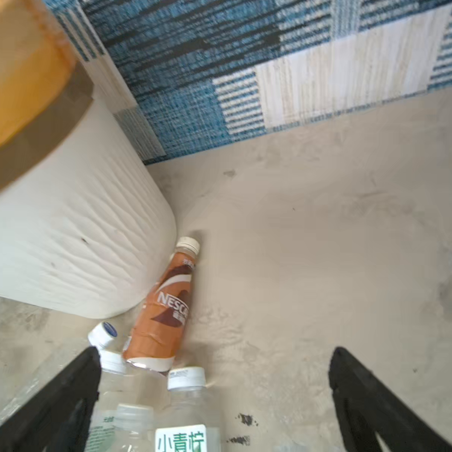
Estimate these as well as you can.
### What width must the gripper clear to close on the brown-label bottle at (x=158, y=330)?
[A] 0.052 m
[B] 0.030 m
[A] 0.052 m

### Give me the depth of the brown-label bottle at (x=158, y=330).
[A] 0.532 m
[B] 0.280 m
[B] 0.280 m

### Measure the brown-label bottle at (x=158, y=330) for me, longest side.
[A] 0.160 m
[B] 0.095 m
[A] 0.160 m

